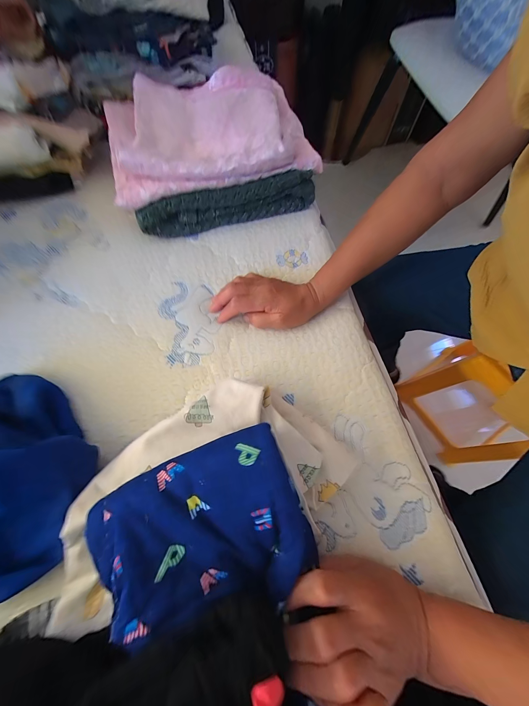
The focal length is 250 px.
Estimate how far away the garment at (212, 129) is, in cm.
40.6
